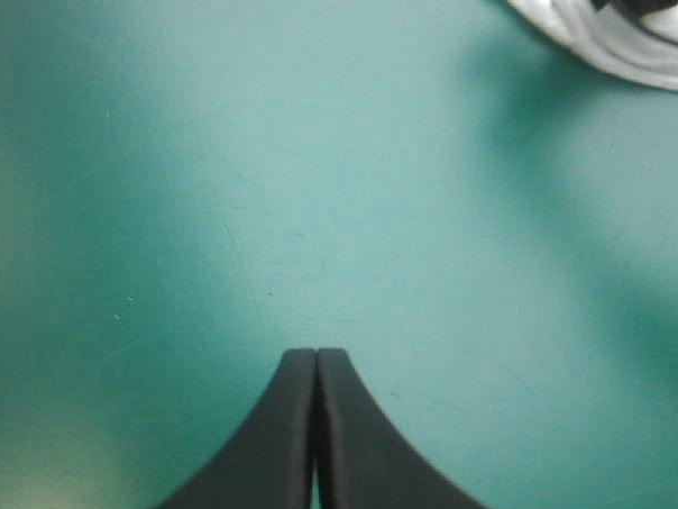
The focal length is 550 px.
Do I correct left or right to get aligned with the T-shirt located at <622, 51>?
Right.

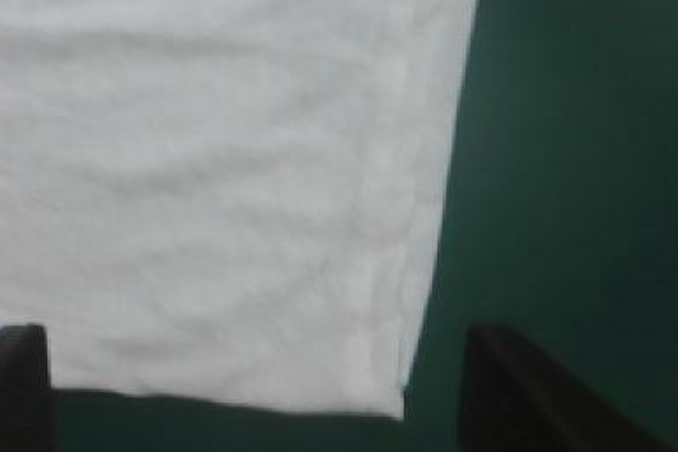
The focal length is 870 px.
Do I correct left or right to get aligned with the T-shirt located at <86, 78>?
Left.

